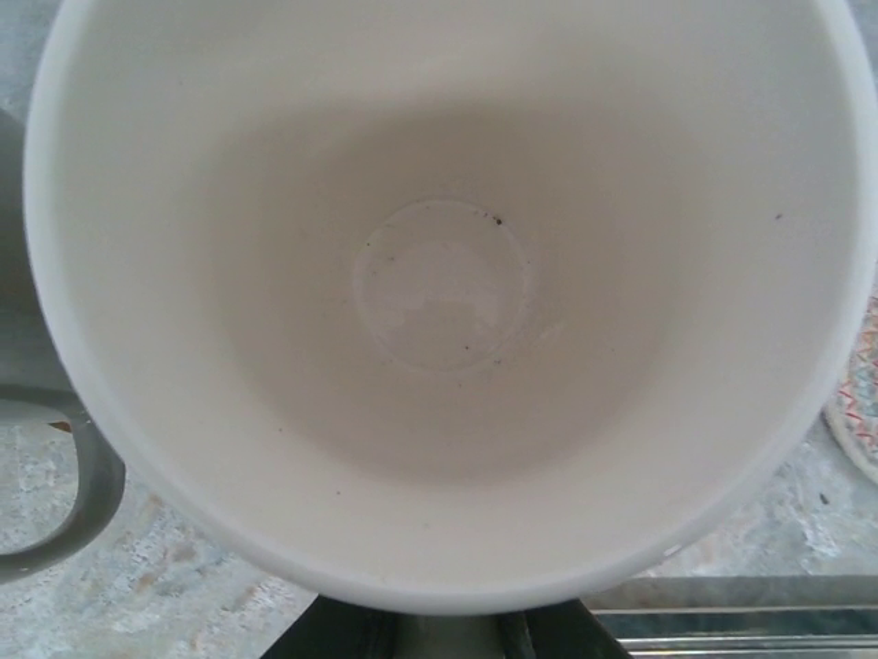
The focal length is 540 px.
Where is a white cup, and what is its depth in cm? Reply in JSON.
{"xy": [453, 298], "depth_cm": 15.2}
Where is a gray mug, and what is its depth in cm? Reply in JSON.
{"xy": [34, 380], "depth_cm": 12.4}
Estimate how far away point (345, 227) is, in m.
0.130
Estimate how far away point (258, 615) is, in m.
0.206
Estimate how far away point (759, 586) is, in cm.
21.3
